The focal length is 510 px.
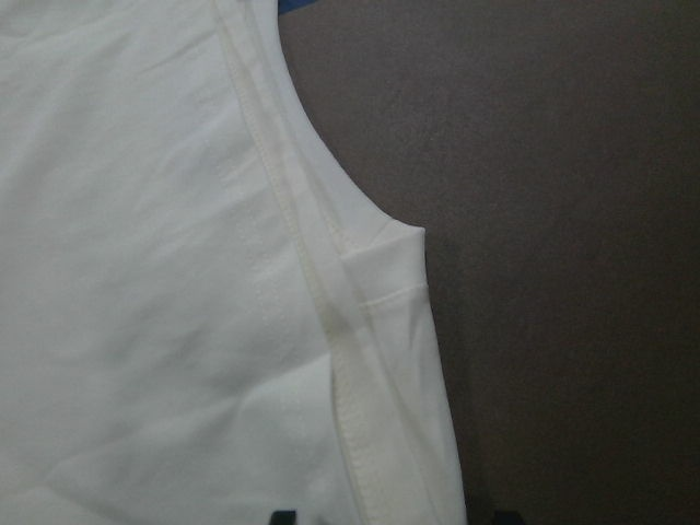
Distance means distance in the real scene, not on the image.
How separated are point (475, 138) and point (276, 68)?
9.9cm

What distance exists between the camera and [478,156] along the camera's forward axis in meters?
0.205

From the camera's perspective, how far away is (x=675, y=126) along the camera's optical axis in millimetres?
198

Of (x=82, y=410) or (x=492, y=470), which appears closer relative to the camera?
(x=492, y=470)

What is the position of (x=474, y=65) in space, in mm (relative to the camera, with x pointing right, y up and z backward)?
(54, 86, -223)

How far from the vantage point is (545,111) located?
0.685 ft

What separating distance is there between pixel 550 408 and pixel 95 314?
170 mm

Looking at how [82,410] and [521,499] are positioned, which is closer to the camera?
[521,499]

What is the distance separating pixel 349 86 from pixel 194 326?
124 mm

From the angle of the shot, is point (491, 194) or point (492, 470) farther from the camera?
point (491, 194)

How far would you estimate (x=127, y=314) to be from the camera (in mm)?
196

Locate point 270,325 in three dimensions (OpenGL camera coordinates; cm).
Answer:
(-2.9, -2.4, -18.5)

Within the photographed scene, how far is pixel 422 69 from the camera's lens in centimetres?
22.6

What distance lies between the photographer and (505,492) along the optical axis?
158 millimetres

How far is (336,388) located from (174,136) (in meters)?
0.134

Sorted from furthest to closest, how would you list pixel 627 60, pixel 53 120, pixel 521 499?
1. pixel 53 120
2. pixel 627 60
3. pixel 521 499

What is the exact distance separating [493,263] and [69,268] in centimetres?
16.9

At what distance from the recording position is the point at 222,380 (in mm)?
180

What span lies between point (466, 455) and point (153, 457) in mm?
106

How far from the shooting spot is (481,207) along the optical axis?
19.6 cm

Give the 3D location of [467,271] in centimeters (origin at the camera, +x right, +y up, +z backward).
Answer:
(4.3, -0.4, -18.7)

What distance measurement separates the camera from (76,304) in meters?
0.200

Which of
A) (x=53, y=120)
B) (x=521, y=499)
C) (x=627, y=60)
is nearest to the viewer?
(x=521, y=499)
